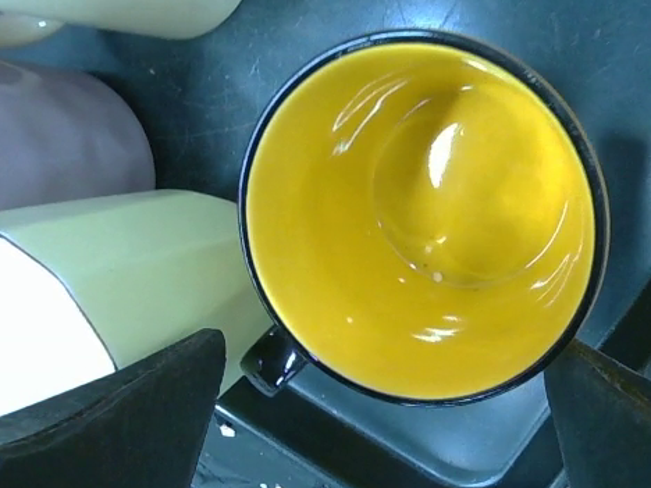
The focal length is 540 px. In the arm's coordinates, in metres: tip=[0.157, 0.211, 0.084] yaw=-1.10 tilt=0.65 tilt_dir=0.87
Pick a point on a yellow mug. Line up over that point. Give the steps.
Yellow mug: at (426, 221)
Spot straight below the gripper: (381, 345)
Offset right in the picture ~ 0.003 m
Offset up in the picture ~ 0.029 m
Picture right, in the arm's axes = (cos(yaw), sin(yaw)) = (cos(-1.10), sin(-1.10)) = (0.454, -0.891)
Picture up, in the arm's axes = (-sin(yaw), cos(yaw)) = (0.891, 0.454)
Move = offset right * picture right + offset up * picture up = 0.003 * (0.454, -0.891) + 0.029 * (0.891, 0.454) = (0.027, 0.010) m
New position = tip + move = (0.157, 0.211) + (0.027, 0.010) = (0.184, 0.221) m
Length of the move = sqrt(0.027**2 + 0.010**2) = 0.029 m
Lined up already (within 0.02 m)? 0.029 >= 0.02, so no
